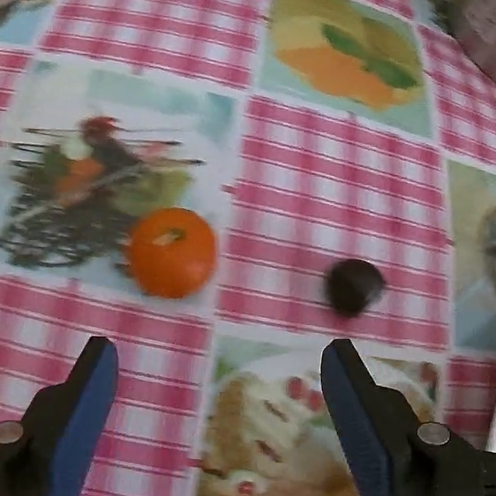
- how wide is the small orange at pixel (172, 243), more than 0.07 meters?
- No.
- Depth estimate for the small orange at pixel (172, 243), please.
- ~0.169 meters.
